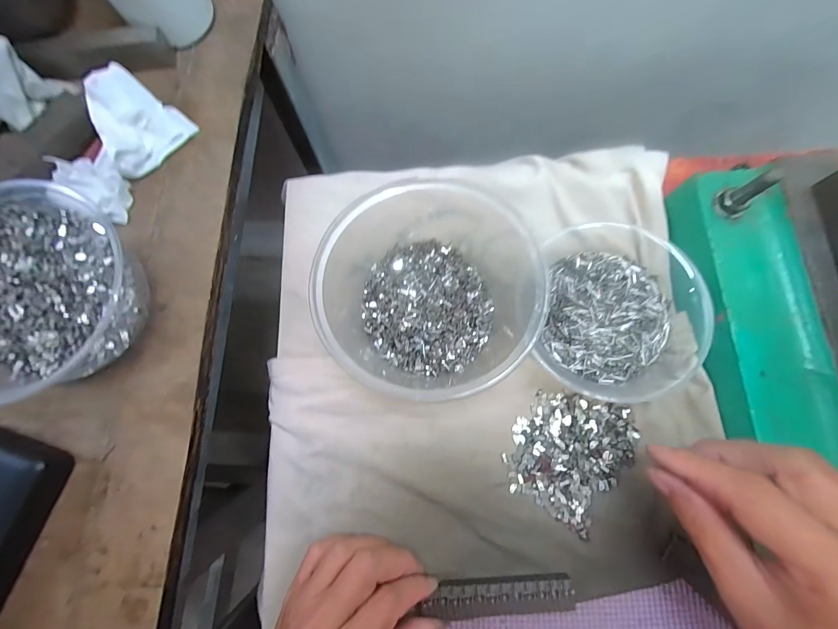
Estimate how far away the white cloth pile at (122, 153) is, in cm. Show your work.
Opposite edges: (138, 79), (57, 183)
Actual span ~ 10.0 cm
Span in pixels = sqrt((138 - 57)**2 + (183 - 79)**2) = 132 px
Focal length ~ 360 px
Depth = focal length * actual span / span in pixels = 360 * 10.0 / 132 = 27.3 cm
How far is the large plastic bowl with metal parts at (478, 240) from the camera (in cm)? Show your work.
Opposite edges: (308, 290), (546, 290)
Actual span ~ 17.1 cm
Span in pixels = 546 - 308 = 238 px
Depth = focal length * actual span / span in pixels = 360 * 17.1 / 238 = 25.9 cm
